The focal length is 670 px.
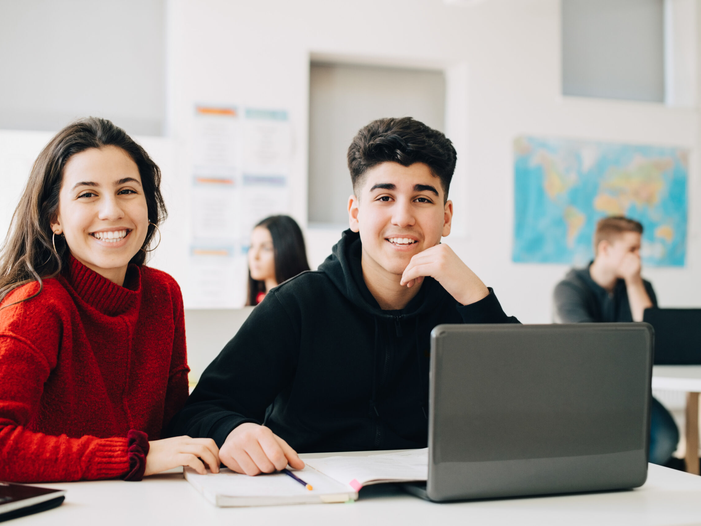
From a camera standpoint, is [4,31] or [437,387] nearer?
[437,387]

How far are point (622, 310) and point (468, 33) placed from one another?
2253 mm

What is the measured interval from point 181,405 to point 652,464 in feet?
2.73

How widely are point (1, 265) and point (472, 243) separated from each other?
3.62 m

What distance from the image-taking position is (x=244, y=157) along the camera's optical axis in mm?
4075

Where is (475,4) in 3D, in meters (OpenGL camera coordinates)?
(0.79, 1.63, -4.24)

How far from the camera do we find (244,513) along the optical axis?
2.39 ft

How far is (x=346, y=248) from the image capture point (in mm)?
1395

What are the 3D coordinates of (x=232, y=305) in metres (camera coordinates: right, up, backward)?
(-0.70, -0.25, -3.99)

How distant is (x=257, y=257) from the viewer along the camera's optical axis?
3.21m

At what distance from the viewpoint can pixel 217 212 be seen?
4044mm

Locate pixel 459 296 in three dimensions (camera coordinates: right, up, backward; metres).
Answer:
(0.19, -0.06, -1.19)

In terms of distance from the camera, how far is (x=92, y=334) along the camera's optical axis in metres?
1.14

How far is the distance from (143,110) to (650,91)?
3670mm

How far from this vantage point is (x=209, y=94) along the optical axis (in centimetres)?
398

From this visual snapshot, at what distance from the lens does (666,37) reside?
16.6 feet

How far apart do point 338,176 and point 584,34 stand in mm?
2135

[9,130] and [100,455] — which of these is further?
[9,130]

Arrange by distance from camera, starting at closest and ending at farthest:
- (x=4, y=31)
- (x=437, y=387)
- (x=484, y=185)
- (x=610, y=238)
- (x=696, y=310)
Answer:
(x=437, y=387)
(x=696, y=310)
(x=610, y=238)
(x=4, y=31)
(x=484, y=185)

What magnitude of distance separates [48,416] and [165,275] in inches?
15.4

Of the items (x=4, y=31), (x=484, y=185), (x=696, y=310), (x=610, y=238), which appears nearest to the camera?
(x=696, y=310)

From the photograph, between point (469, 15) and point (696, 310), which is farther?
point (469, 15)

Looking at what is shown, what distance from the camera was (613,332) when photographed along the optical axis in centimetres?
82
